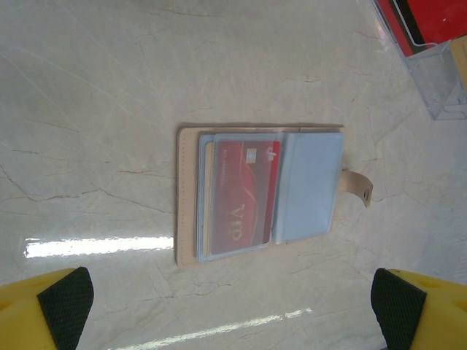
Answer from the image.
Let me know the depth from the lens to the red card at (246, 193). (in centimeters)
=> 21.7
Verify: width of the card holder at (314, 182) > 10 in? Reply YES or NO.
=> NO
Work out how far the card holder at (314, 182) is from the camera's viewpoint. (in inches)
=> 9.7
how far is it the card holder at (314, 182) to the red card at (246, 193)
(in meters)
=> 0.067
